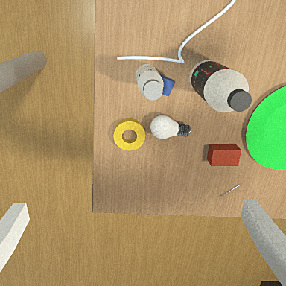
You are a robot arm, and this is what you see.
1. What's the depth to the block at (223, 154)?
58.2 cm
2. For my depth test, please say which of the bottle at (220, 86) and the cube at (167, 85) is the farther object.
the cube
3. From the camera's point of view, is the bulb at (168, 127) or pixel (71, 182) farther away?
pixel (71, 182)
